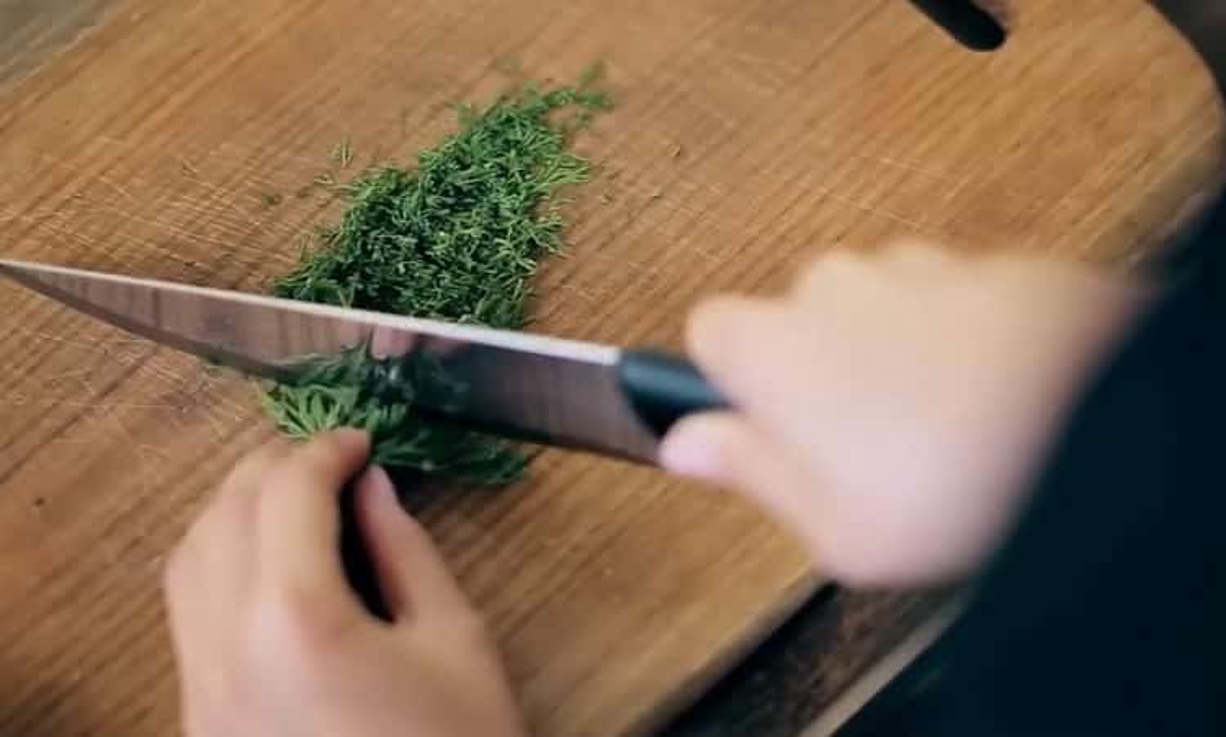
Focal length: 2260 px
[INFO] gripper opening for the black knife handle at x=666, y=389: 2.1 cm
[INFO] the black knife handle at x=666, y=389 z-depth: 60.9 cm
